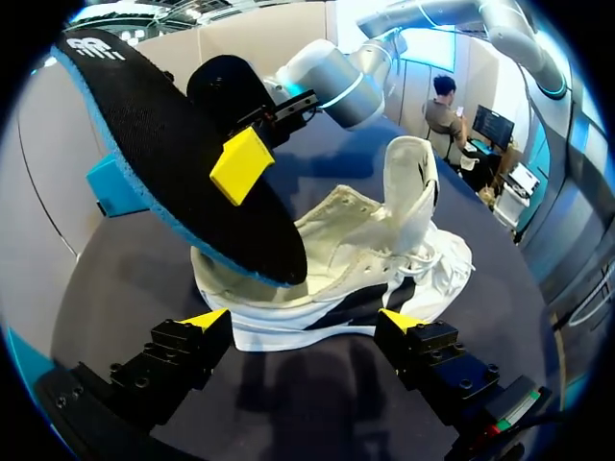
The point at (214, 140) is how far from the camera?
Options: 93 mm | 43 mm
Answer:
93 mm
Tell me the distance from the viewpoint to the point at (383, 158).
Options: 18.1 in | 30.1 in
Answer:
18.1 in
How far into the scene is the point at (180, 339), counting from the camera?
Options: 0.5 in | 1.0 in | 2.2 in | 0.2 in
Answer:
2.2 in
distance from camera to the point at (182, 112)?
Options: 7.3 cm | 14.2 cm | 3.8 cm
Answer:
7.3 cm
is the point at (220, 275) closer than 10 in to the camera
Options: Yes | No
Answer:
Yes
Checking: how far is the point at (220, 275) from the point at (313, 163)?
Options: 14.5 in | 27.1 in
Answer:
14.5 in
